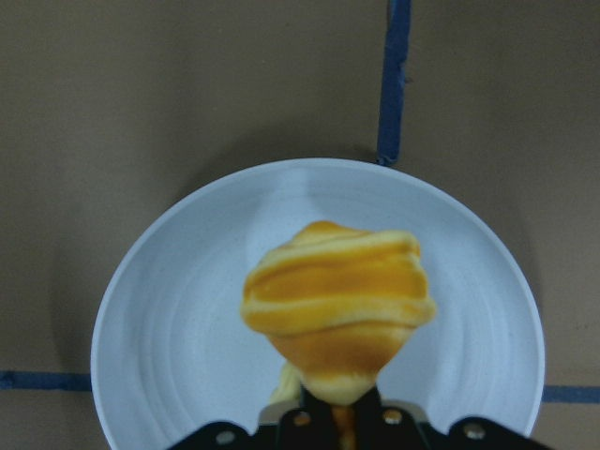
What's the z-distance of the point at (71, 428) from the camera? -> 23.0 centimeters
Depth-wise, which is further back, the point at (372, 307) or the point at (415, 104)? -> The point at (415, 104)
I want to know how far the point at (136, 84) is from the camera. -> 19.0 centimeters
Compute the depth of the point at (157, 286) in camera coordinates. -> 19.8 centimeters
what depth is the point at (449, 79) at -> 18.9 centimeters
